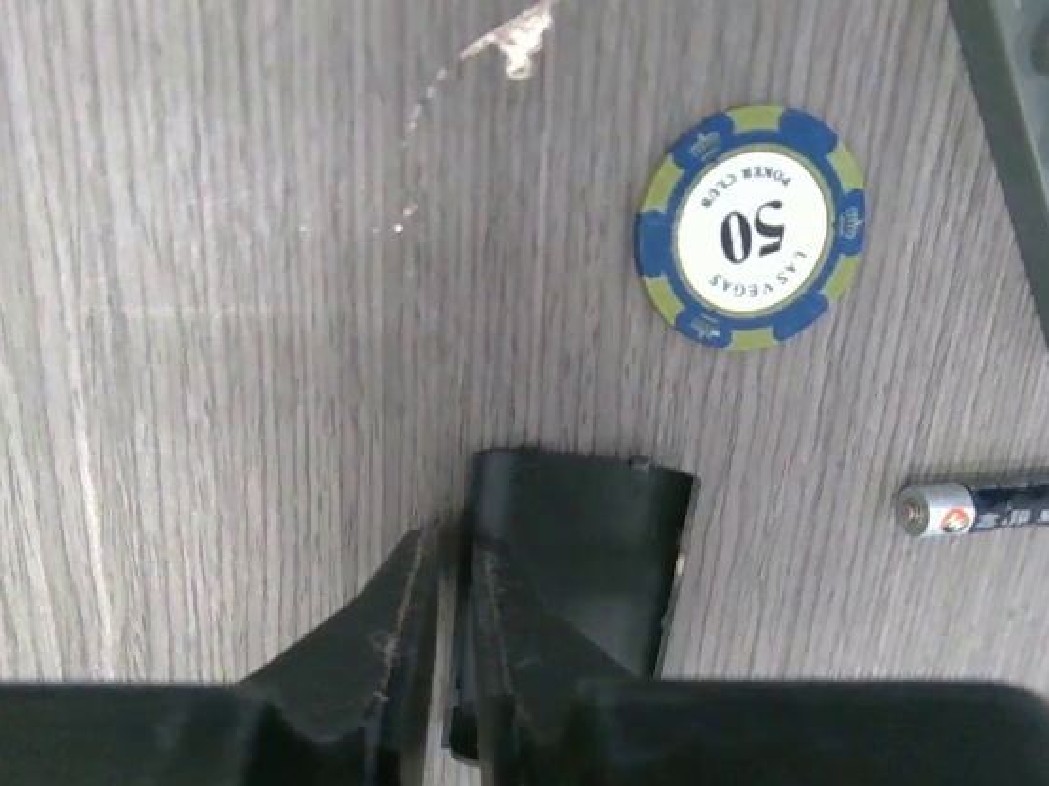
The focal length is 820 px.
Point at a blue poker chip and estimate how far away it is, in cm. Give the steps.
Location: (750, 218)
Edge pixels: (750, 107), (750, 349)
Apparent size = 349 − 107 = 242 px
True size ≈ 3.9 cm
Depth = focal length × true size ÷ apparent size = 820 × 3.9 ÷ 242 = 13.2 cm
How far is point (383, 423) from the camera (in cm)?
14.3
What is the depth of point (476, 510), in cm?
14.4
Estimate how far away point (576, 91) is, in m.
0.128
